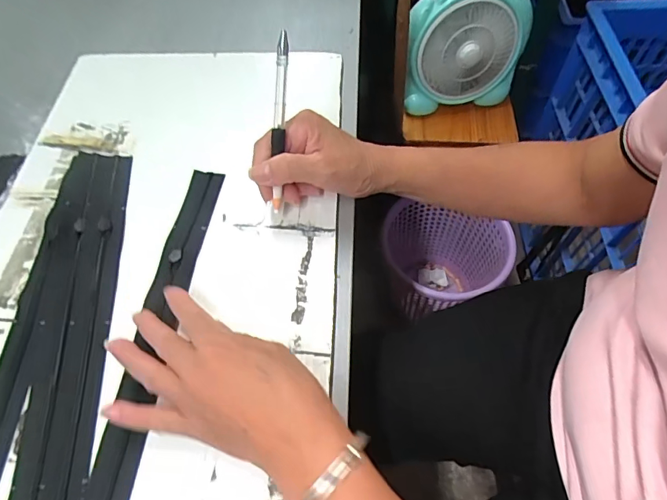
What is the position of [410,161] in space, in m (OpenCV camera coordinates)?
(0.069, -0.079, 0.397)

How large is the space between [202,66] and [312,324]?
36.1cm

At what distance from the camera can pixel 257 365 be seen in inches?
10.70

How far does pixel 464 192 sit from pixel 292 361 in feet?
0.766

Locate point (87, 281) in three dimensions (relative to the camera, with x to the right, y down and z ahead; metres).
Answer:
(-0.206, 0.026, 0.370)

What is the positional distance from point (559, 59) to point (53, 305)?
3.667ft

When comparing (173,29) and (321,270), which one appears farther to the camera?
(173,29)

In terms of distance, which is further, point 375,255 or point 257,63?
point 375,255

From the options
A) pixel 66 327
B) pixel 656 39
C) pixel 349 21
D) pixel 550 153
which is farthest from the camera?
pixel 656 39

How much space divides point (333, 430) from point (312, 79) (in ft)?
1.428

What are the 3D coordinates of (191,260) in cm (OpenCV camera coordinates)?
(-12.2, 0.9, 38.1)

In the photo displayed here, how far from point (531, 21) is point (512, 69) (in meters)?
0.086

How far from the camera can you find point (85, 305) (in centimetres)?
36.1

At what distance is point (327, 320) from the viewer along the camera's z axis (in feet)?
1.143

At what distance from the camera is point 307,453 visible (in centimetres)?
24.7

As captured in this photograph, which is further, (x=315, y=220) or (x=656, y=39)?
(x=656, y=39)

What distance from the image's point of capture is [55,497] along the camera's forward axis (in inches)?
11.46

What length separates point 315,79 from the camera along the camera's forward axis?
0.554 m

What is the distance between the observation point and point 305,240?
1.285 ft

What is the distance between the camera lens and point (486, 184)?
0.412 metres

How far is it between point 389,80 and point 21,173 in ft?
3.141

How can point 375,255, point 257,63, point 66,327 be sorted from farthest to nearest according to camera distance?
1. point 375,255
2. point 257,63
3. point 66,327

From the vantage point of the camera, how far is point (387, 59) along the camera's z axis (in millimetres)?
1108
